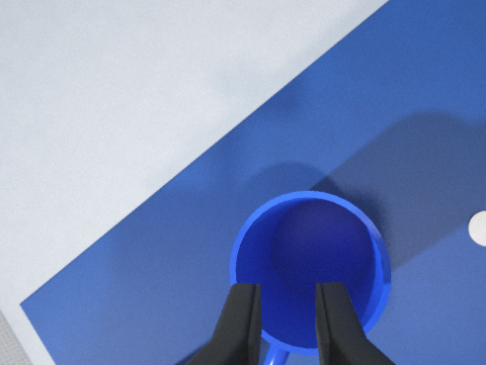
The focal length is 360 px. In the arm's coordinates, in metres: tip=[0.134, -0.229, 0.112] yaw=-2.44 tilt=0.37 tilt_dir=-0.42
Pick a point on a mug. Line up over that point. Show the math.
Mug: at (303, 262)
Spot straight below the gripper: (313, 262)
Error right in the picture ~ -0.007 m
Error up in the picture ~ -0.001 m
Picture right, in the arm's axes = (cos(yaw), sin(yaw)) = (cos(-2.44), sin(-2.44)) = (-0.764, -0.645)
Picture up, in the arm's axes = (-sin(yaw), cos(yaw)) = (0.645, -0.764)
Move = error right * picture right + error up * picture up = -0.007 * (-0.764, -0.645) + (-0.001) * (0.645, -0.764) = (0.005, 0.005) m
New position = tip + move = (0.134, -0.229) + (0.005, 0.005) = (0.139, -0.224) m
Length of the move = sqrt(0.005**2 + 0.005**2) = 0.007 m
Lined up before the move (within 0.02 m)? 0.007 < 0.02, so yes
